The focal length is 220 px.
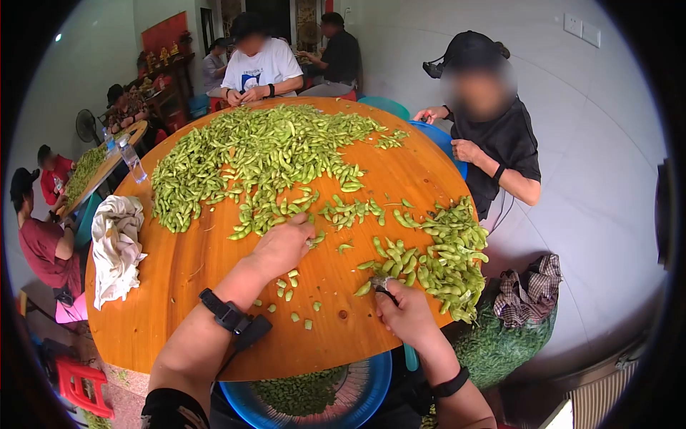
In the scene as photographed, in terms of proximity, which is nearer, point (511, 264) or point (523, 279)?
point (523, 279)

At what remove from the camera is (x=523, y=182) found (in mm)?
517

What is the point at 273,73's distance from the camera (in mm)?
967

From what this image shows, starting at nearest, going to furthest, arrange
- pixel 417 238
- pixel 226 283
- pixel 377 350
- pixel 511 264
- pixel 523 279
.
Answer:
pixel 226 283
pixel 377 350
pixel 417 238
pixel 523 279
pixel 511 264

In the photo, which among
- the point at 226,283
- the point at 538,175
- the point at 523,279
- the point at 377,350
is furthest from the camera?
the point at 523,279

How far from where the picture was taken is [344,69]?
5.773 ft

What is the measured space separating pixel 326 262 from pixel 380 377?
1.019 ft

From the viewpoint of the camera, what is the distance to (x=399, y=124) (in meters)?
0.797

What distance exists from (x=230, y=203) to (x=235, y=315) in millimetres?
313

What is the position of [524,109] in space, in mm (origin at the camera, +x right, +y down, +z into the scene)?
(613, -344, 467)

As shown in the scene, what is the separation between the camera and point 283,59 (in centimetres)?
92.0

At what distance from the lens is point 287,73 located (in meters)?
0.987

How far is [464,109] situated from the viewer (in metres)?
0.719

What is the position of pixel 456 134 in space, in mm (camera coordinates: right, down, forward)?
(489, -333, 779)

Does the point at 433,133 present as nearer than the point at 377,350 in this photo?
No

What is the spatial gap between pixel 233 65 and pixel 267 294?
1249mm

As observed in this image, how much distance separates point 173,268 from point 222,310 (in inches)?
9.33

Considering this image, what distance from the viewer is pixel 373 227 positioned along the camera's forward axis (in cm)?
44.6

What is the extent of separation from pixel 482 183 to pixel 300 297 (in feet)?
2.696

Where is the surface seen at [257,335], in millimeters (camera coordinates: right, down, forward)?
(-126, 188, 287)

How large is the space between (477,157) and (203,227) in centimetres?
83.1

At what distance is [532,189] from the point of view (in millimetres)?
504

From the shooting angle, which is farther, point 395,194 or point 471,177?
point 471,177
